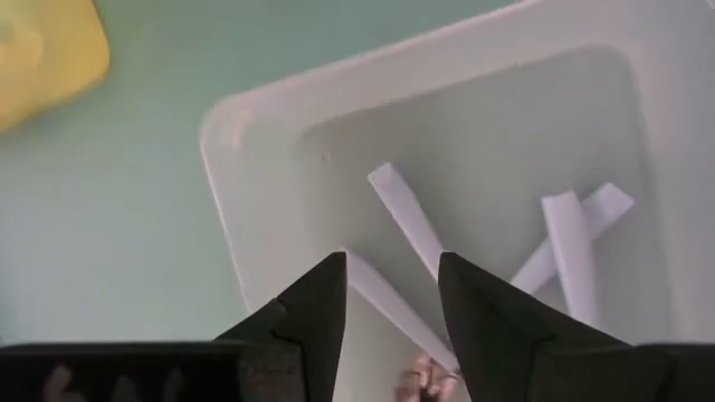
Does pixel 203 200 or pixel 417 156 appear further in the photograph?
pixel 203 200

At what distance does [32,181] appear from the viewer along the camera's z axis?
0.252 m

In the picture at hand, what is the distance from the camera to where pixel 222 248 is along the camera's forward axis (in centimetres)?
22.4

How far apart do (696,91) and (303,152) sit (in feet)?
0.590

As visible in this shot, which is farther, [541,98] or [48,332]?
[48,332]

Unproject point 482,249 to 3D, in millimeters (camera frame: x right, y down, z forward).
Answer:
(62, 23, 184)

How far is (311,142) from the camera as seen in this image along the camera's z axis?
0.642ft

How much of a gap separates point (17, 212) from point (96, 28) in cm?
15.1

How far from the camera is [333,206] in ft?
0.653

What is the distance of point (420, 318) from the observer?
0.646 ft

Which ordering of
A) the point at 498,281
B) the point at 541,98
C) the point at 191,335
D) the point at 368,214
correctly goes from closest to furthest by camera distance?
the point at 498,281, the point at 541,98, the point at 368,214, the point at 191,335

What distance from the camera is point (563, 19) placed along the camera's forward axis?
6.18 inches

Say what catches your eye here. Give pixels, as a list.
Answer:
- clear tray (257, 145)

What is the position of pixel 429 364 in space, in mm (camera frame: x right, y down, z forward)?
(38, 88, 199)

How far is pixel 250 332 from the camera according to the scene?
0.201ft

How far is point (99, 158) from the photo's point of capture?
0.234 meters

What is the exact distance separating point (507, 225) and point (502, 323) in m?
0.120

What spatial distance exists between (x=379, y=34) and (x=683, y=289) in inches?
7.35
